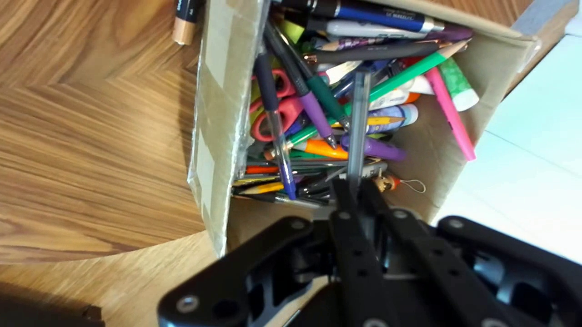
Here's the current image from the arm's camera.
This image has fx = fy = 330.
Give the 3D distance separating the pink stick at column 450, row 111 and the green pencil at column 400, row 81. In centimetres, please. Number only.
7
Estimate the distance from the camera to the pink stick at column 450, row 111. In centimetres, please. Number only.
30
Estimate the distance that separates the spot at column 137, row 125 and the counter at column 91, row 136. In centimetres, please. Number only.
3
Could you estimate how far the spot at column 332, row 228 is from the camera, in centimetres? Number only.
12
